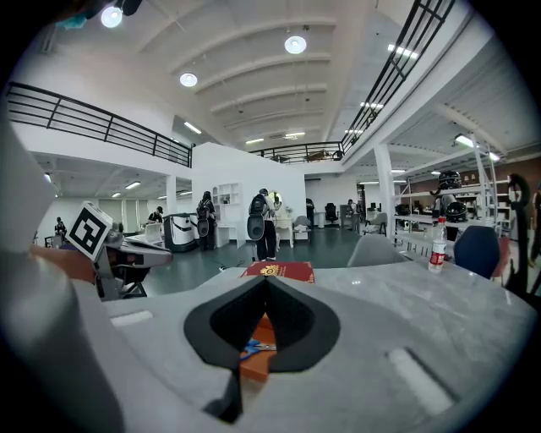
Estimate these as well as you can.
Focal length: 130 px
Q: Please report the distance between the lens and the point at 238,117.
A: 5.79 meters
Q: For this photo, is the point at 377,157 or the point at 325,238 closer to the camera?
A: The point at 377,157
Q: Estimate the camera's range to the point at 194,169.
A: 4.23 meters
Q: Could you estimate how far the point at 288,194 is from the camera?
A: 3.53 meters
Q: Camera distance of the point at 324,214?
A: 5.40 meters
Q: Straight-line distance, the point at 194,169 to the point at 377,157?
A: 5.59 meters
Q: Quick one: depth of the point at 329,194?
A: 5.31 meters
